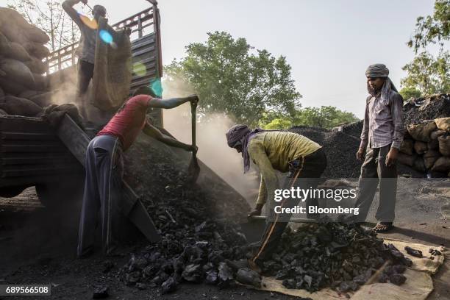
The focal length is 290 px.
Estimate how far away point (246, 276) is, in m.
2.33
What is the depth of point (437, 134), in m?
6.55
